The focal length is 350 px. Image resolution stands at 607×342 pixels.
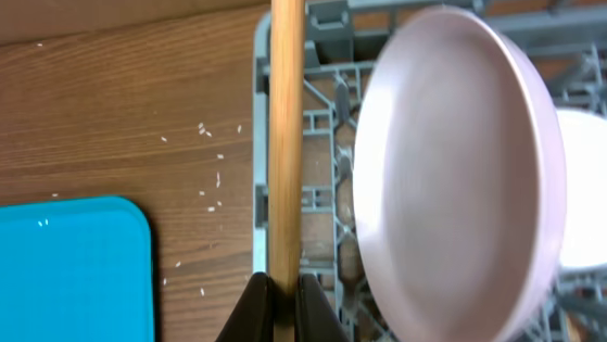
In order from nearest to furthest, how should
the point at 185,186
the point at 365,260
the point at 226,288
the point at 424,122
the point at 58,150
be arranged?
the point at 424,122
the point at 365,260
the point at 226,288
the point at 185,186
the point at 58,150

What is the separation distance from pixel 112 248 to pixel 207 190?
0.384 feet

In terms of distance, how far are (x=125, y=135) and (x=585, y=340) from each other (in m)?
0.45

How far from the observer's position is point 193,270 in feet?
1.10

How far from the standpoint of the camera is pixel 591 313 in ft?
0.90

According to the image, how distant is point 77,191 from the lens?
1.216 feet

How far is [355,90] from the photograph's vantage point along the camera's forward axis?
330 mm

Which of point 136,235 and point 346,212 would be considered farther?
point 136,235

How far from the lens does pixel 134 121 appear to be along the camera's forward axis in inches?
14.77

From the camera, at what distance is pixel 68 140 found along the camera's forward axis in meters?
0.38

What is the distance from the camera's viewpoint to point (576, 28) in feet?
0.93

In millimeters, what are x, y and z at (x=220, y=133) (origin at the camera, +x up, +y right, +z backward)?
(39, -85, -357)

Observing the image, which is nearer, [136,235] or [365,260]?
[365,260]

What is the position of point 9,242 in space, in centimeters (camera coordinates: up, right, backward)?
(-8.0, -32.7, -37.0)

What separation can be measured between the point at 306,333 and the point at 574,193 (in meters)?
0.22

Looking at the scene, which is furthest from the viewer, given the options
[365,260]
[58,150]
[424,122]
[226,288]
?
[58,150]

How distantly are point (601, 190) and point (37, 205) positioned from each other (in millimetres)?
496

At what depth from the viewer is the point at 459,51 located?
0.18 metres

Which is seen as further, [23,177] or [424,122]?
[23,177]

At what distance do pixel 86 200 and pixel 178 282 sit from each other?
5.42 inches

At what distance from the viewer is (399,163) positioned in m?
0.25

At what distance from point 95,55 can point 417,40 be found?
1.214 ft

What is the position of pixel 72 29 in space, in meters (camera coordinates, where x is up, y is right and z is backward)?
(0.171, -0.279, -0.403)
